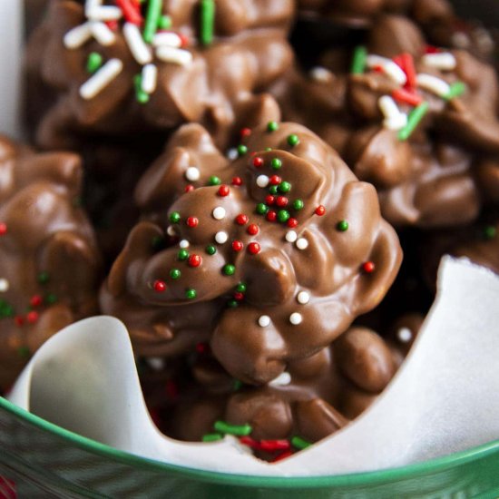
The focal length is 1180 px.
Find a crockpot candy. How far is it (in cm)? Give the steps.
Pixel: (250, 249)
Edge pixels: (103, 290), (381, 220)
Size in pixels = √((381 - 103)² + (290 - 220)²) = 287 px
True size ≈ 4.5 cm
Depth = focal length × true size / size in pixels = 1180 × 4.5 / 287 = 18.5 cm
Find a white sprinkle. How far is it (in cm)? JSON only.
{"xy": [101, 79], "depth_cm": 20.5}
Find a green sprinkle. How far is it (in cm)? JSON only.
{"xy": [413, 121], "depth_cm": 20.6}
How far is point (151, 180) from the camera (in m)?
0.195
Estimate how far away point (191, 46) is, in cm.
21.0
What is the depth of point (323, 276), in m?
0.185
